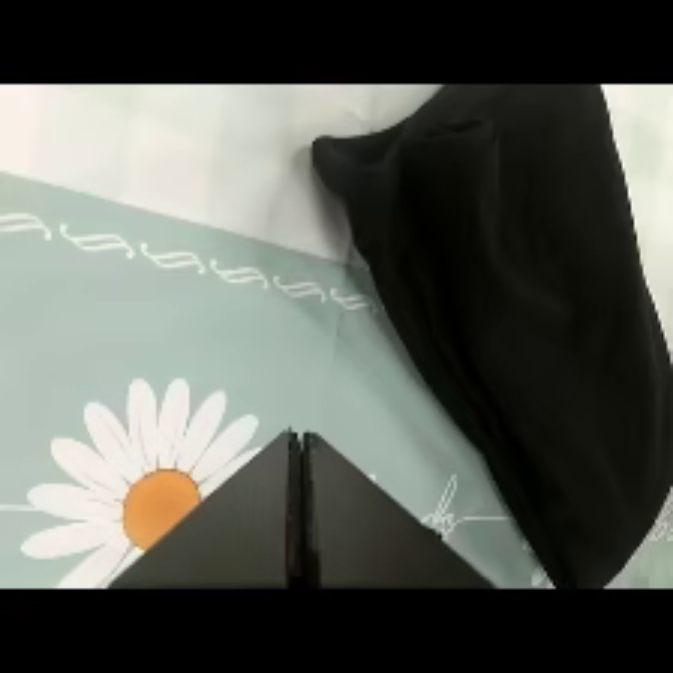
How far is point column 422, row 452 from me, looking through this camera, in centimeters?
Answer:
around 41.1 cm
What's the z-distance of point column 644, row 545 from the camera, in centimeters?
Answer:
around 53.9 cm
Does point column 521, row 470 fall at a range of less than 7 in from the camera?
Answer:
no
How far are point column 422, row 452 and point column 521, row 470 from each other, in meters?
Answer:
around 0.076 m
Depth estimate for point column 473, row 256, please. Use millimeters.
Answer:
around 398 mm
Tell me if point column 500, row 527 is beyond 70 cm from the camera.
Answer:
no
